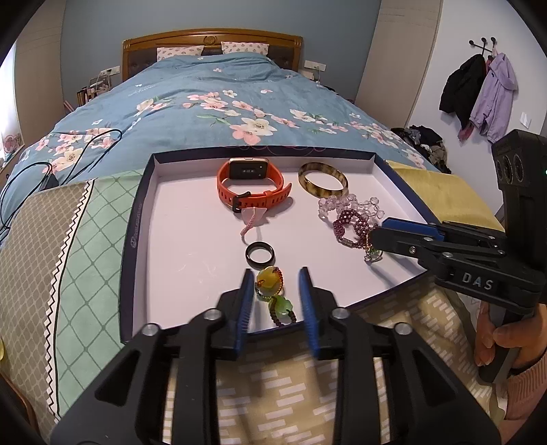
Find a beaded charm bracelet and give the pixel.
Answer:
(274,294)

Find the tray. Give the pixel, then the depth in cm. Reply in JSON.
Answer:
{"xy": [137, 219], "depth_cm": 13.6}

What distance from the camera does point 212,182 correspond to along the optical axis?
21.2 cm

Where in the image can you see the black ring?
(261, 254)

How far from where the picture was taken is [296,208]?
20.6 cm

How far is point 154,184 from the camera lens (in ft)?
0.62

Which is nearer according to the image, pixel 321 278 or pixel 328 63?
pixel 321 278

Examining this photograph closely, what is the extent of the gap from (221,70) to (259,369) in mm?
1698

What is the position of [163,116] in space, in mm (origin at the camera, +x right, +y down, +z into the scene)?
(-285, -264, 431)

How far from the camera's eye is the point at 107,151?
1.151 feet

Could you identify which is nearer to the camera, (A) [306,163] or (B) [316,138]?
(A) [306,163]

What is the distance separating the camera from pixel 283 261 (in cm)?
16.2

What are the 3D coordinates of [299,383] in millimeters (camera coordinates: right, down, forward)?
(15, 100, 101)

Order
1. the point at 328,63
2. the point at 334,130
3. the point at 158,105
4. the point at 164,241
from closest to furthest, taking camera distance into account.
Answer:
the point at 164,241, the point at 158,105, the point at 334,130, the point at 328,63

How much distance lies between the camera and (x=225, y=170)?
20.8cm

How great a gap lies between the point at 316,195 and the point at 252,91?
0.83m

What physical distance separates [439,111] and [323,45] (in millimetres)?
1381

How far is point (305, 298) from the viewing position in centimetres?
9.8

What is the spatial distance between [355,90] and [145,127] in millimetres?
2588

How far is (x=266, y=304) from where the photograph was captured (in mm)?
136
